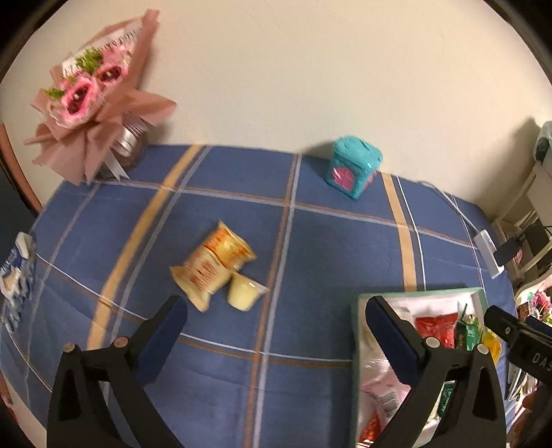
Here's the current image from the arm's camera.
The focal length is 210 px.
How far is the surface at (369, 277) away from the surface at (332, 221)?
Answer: Around 10.7 centimeters.
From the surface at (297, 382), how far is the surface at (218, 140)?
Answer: Around 46.8 centimeters.
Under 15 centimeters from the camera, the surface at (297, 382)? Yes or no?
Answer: No.
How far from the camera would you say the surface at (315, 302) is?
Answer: Around 25.5 centimeters.
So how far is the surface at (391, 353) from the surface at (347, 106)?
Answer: Around 40.5 centimeters.
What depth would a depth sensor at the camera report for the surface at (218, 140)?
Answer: Around 42.8 centimeters.
